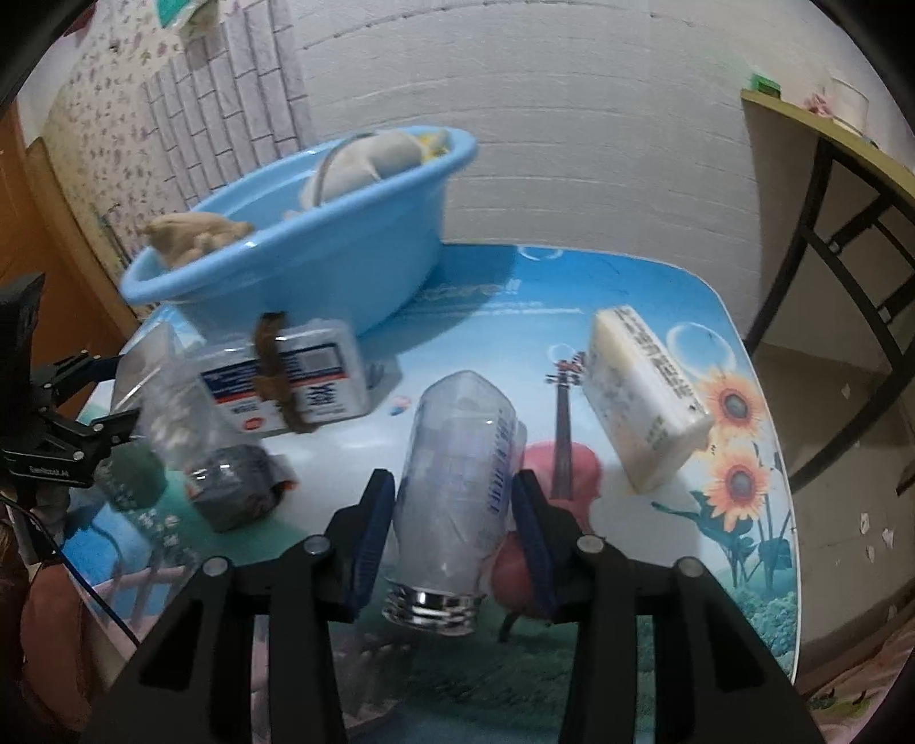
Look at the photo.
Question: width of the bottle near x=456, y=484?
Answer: 1.4 in wide.

